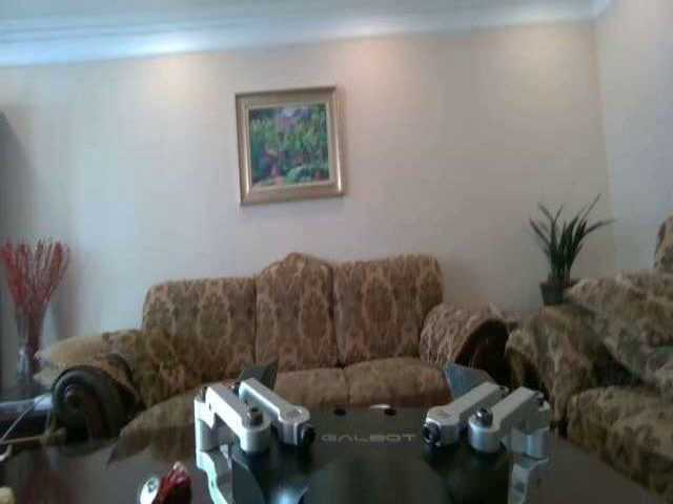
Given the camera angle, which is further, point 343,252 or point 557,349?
point 343,252

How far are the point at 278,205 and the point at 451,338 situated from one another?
1.50 metres

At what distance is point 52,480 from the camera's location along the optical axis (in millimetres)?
961

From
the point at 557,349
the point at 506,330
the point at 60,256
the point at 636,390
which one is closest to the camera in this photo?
the point at 636,390

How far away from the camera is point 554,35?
110.88 inches

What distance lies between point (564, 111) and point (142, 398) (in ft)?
11.04

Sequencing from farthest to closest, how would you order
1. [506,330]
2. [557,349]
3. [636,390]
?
[506,330]
[557,349]
[636,390]

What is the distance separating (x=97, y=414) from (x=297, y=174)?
168.8cm

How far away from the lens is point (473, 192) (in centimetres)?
271.6

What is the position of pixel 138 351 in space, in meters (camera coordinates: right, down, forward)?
(-1.079, 0.370, 1.813)

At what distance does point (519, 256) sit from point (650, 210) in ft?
2.96

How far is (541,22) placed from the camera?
2.82 meters

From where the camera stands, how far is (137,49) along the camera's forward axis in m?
2.63

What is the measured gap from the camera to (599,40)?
110.34 inches

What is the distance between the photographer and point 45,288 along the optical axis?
2.38m

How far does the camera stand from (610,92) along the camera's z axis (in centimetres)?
274.1

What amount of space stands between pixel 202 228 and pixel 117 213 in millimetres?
644

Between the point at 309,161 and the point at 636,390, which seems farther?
the point at 309,161

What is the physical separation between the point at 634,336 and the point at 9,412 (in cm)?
286.0

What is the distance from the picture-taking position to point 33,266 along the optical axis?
7.820ft

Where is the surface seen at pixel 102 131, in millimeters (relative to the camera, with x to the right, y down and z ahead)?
(-1817, -731, 2587)

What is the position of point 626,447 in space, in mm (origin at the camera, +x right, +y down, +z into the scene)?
(903, 448, 1072)

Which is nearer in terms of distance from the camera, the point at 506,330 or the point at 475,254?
the point at 506,330
